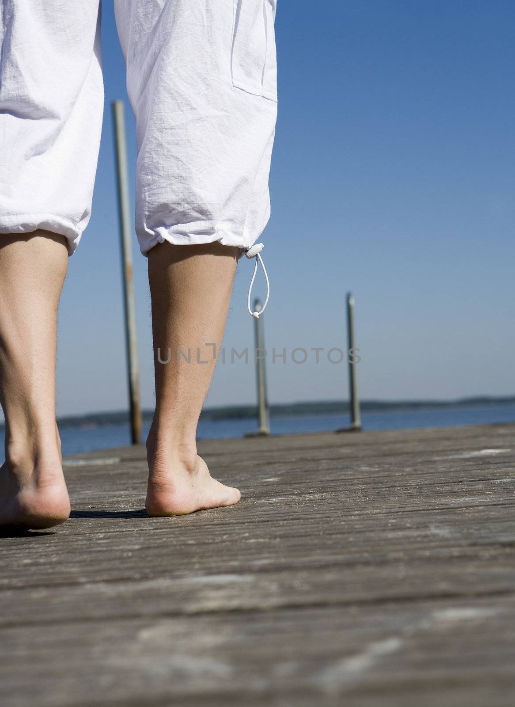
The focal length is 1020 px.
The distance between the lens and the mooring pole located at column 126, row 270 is 14.0 ft.
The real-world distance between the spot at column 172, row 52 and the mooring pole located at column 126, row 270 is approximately 9.8 ft.
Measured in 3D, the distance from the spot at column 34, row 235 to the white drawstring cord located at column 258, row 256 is 1.1 ft.
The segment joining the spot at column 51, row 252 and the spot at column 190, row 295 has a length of 0.6 ft.
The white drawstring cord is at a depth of 4.8 ft.
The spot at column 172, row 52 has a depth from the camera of 4.4 ft.
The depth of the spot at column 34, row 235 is 4.2 ft.
